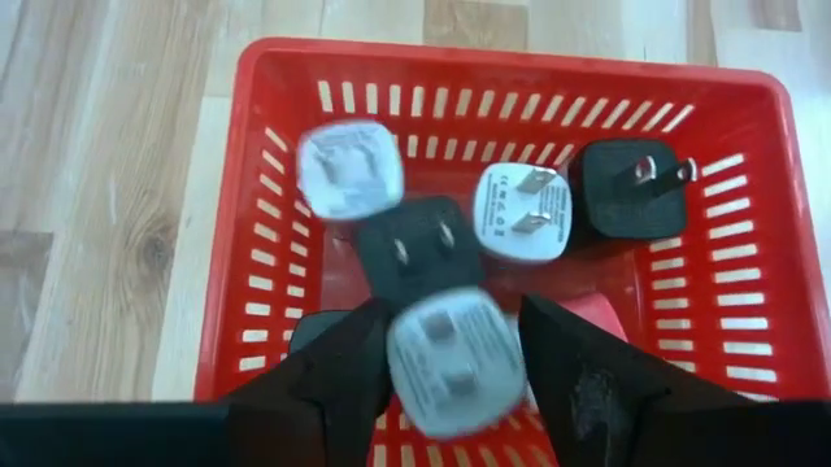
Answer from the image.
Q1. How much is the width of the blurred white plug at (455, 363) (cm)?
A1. 3.0 cm.

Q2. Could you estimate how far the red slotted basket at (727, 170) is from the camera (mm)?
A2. 129 mm.

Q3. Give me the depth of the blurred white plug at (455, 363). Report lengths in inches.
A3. 3.6 in.

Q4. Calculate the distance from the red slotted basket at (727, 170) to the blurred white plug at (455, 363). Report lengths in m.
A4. 0.107 m.

